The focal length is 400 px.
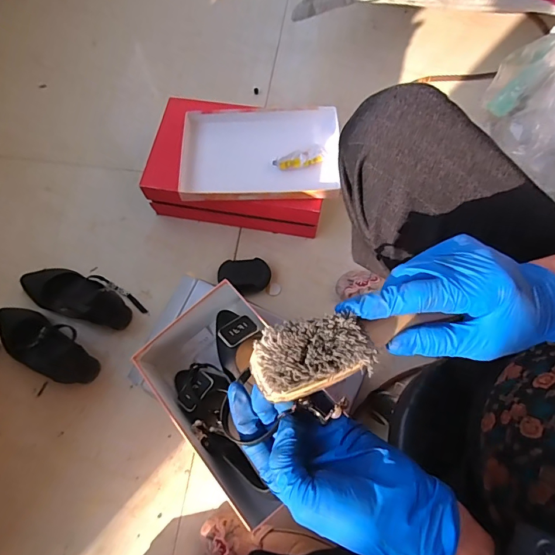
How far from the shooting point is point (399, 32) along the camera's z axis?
3.375 feet

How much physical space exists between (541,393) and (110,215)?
2.613ft

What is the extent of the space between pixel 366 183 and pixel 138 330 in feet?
1.800

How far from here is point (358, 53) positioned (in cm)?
99.7

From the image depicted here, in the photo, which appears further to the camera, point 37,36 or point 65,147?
point 37,36

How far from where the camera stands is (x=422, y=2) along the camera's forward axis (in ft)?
2.582

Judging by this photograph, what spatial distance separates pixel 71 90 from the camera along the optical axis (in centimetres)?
97.1

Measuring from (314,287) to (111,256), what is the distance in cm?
41.0

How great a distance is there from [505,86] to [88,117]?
0.891 meters

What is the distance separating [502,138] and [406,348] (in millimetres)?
732

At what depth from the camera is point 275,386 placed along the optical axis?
0.224 m

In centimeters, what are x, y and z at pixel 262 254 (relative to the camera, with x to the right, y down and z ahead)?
(-2.9, -4.3, 80.3)

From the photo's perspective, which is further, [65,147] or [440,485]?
[65,147]

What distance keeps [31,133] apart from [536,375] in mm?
1060

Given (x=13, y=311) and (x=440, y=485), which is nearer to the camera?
(x=440, y=485)

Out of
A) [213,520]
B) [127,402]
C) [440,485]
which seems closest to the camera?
[440,485]

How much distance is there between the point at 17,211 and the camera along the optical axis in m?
0.855

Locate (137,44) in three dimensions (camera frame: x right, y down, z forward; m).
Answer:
(-0.344, -0.568, 1.004)

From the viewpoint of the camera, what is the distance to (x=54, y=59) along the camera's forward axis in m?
1.001

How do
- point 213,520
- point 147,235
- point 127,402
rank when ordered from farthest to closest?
point 147,235 > point 127,402 > point 213,520

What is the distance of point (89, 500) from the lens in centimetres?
64.7

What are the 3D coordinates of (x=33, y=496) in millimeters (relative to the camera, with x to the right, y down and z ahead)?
(-407, 366, 652)

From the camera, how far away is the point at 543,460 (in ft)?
1.018
